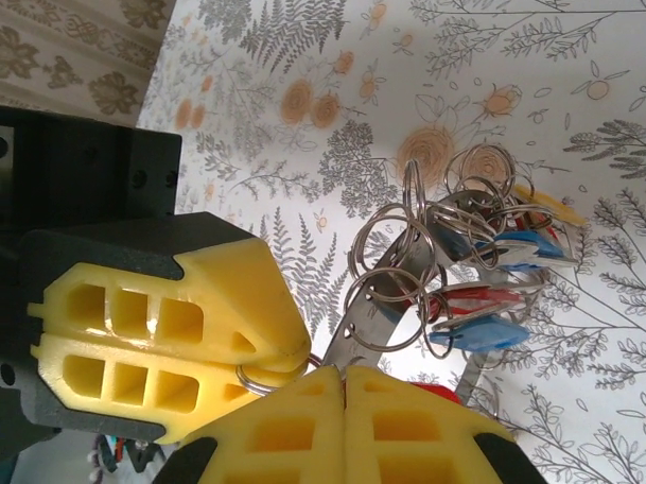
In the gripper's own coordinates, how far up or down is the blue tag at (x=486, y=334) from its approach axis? 1.1 inches down.
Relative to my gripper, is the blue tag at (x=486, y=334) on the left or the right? Right.
